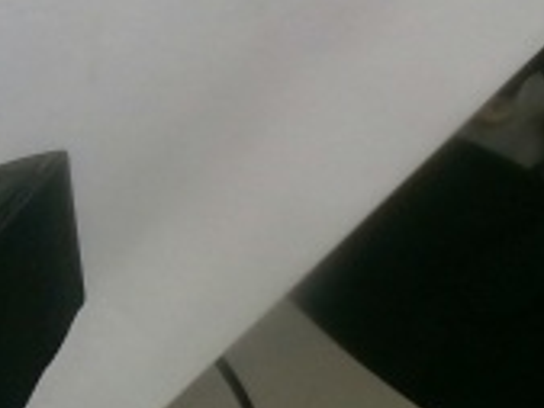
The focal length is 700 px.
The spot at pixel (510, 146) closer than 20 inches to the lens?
No
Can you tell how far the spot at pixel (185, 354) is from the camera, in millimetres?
293 millimetres
